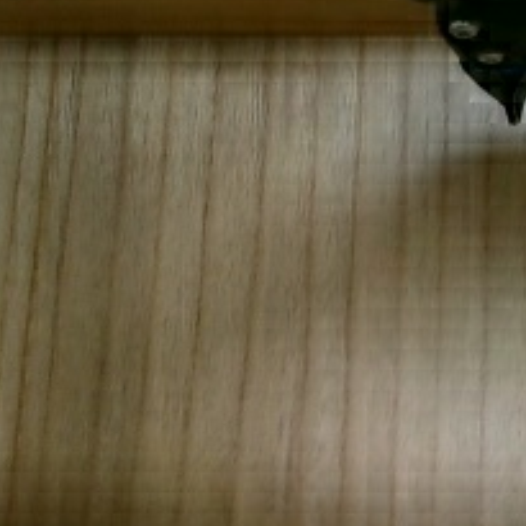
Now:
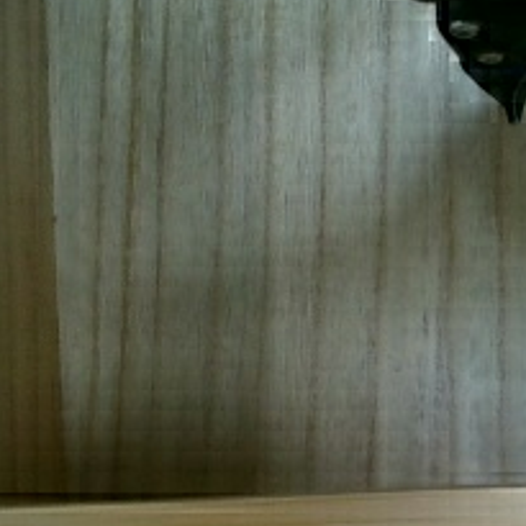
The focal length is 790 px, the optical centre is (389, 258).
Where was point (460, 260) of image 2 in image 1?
[314, 377]
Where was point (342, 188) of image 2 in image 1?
[216, 311]
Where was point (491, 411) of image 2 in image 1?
[332, 508]
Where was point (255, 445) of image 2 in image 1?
out of view
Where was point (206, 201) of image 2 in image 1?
[97, 317]
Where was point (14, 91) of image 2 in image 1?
out of view
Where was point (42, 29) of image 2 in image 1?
out of view
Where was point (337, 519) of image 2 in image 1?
out of view
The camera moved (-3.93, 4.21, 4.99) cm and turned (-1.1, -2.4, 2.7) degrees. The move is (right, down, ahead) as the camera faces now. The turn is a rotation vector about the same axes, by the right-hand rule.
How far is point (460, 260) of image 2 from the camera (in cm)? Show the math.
Match in image 1: (314, 377)
Lens distortion: small
Corrected for the turn = (314, 377) rotated by (1.1, 2.4, -2.7) degrees = (353, 364)
Parallax in x = 353 - 460 = -107 px
Pixels from centre = 353 - 389 = -36 px
Depth = (focal length × move right - pixels from centre × move ahead) / parallax = (790 × (-3.93) - (-36) × 4.99) / (-107) = (-3104.7 - (-179.64)) / (-107) = -2925.06 / (-107) = 27.3 cm
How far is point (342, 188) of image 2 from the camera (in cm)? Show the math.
Match in image 1: (216, 311)
Lens distortion: small
Corrected for the turn = (216, 311) rotated by (1.1, 2.4, -2.7) degrees = (253, 303)
Parallax in y = 303 - 188 = 115 px
Pixels from centre = 303 - 258 = 45 px
Depth = (focal length × move down - pixels from centre × move ahead) / parallax = (790 × 4.21 - 45 × 4.99) / 115 = (3325.9 - 224.55) / 115 = 3101.35 / 115 = 27.0 cm
